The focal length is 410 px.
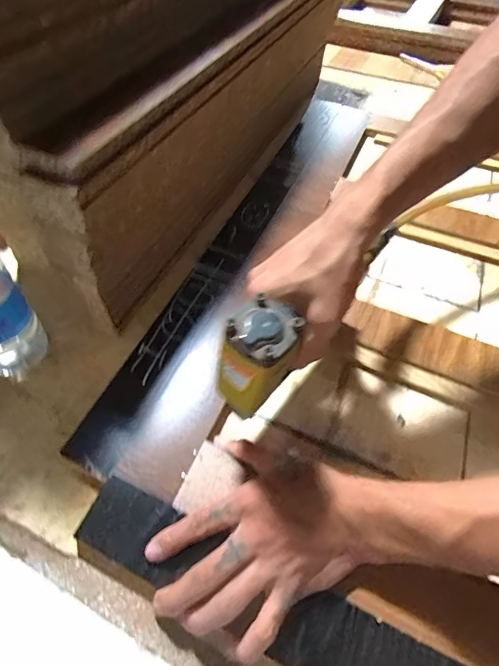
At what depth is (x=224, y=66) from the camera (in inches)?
17.42

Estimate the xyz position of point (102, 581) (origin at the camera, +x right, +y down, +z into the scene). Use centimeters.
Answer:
(-11.5, 19.2, 33.4)

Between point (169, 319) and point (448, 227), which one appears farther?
point (448, 227)

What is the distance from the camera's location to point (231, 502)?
32.8 cm

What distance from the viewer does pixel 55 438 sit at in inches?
15.61

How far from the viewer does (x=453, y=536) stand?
28.4cm

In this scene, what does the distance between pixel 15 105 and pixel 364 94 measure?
0.795 meters

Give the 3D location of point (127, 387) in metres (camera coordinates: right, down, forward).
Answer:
(-0.124, 0.054, 0.415)

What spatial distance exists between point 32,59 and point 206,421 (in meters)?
0.334

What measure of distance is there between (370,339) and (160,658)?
0.338 m

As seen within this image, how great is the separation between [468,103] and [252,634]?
40.0 centimetres

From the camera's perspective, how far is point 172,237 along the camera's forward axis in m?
0.504

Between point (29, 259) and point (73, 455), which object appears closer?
point (73, 455)

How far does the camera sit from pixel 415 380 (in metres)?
0.451

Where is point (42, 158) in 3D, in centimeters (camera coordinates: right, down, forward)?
(-16.2, -13.6, 30.3)

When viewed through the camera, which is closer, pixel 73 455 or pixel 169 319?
pixel 73 455

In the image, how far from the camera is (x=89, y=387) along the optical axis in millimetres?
432

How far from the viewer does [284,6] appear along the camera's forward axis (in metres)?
0.545

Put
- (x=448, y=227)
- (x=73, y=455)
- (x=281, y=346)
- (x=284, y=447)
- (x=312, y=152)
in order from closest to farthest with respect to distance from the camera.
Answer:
(x=281, y=346), (x=73, y=455), (x=284, y=447), (x=448, y=227), (x=312, y=152)

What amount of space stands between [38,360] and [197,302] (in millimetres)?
185

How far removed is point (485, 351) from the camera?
47.0 centimetres

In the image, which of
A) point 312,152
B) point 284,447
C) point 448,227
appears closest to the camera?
point 284,447

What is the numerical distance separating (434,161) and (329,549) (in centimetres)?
29.2
